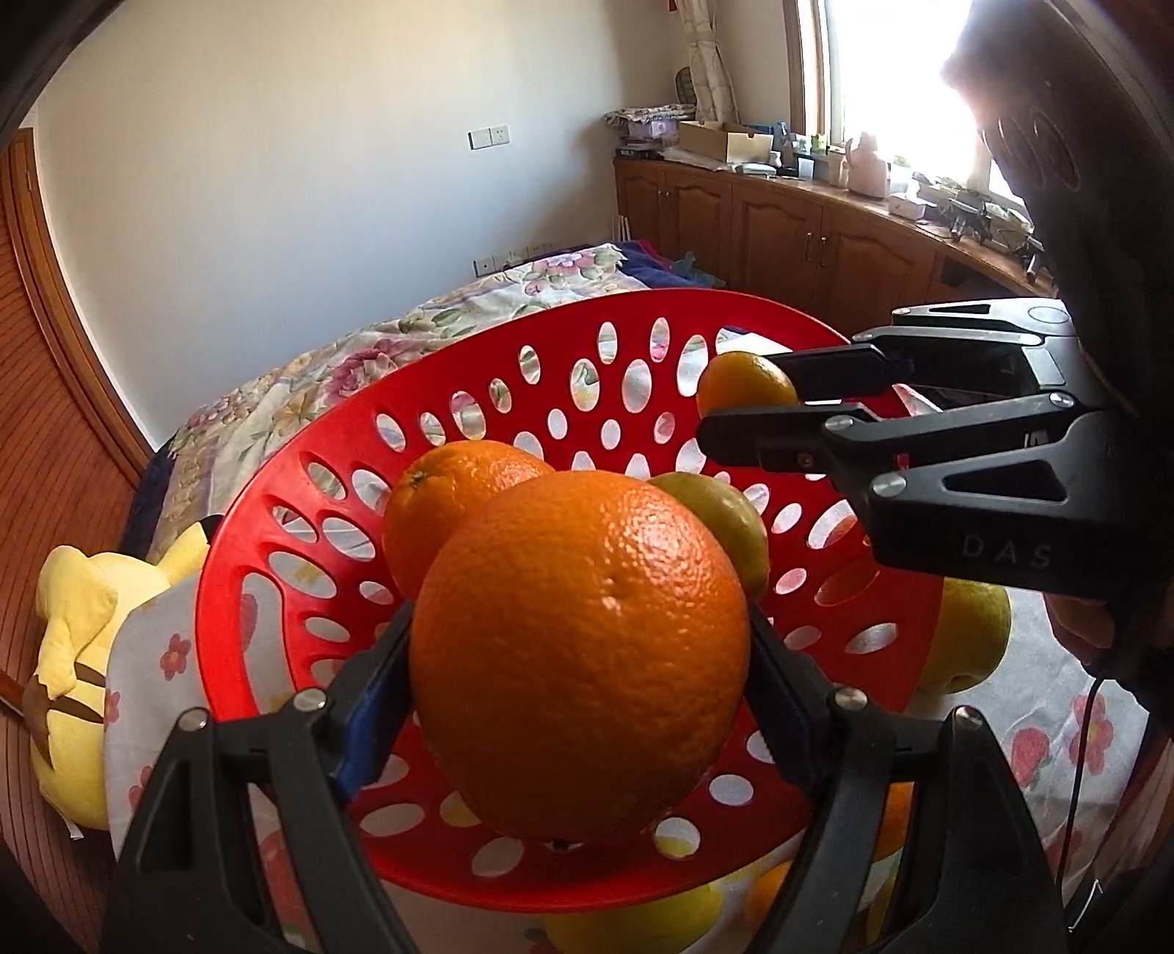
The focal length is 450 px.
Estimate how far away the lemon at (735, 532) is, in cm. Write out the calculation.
Actual size ≈ 5.1 cm
Edges: (682, 472), (769, 571)
Size in pixels = √((769 - 682)² + (571 - 472)²) = 132 px
Depth = focal length × actual size / size in pixels = 450 × 5.1 / 132 = 17.4 cm
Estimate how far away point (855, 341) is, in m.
0.126
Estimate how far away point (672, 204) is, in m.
1.600
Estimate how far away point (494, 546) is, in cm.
8.0
